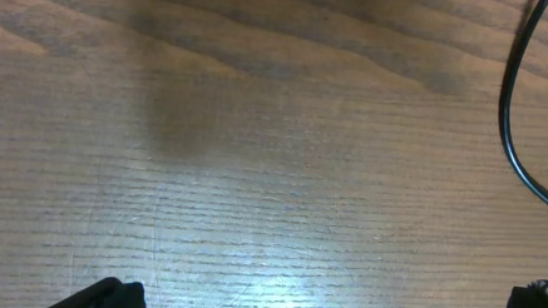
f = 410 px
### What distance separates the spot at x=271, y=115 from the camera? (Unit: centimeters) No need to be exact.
Depth: 18 centimetres.

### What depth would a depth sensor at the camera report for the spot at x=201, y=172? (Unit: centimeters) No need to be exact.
It's roughly 18 centimetres from the lens.

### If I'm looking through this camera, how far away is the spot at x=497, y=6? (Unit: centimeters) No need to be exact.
18 centimetres from the camera.

